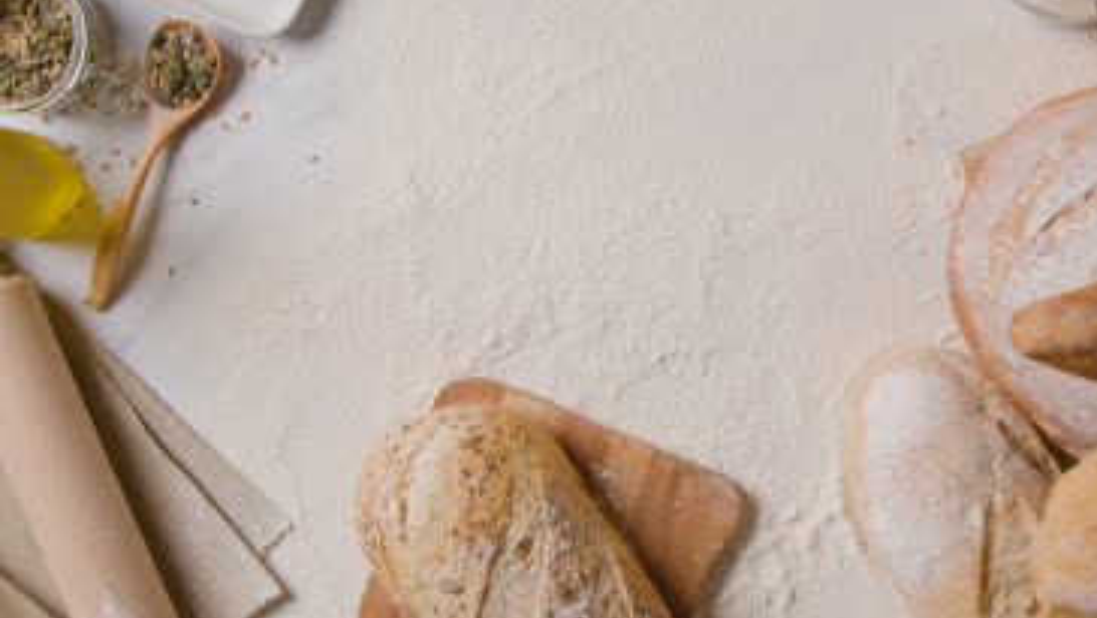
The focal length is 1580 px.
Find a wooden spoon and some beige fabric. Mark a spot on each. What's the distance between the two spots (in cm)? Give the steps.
Wooden spoon: pixel (140, 179), depth ≈ 95.1 cm
Beige fabric: pixel (182, 444), depth ≈ 95.6 cm
Difference in the image plane ≈ 16.2 cm
Depth difference = 95.6 - 95.1 = 0.5 cm
Straight-line distance = sqrt(difference in the image plane^2 + depth difference^2) = sqrt(16.2^2 + 0.5^2) = 16.2 cm
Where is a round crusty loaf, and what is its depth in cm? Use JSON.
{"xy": [1080, 239], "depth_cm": 81.3}
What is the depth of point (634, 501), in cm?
92.0
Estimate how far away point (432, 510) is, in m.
0.85
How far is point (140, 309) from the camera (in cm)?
96.4
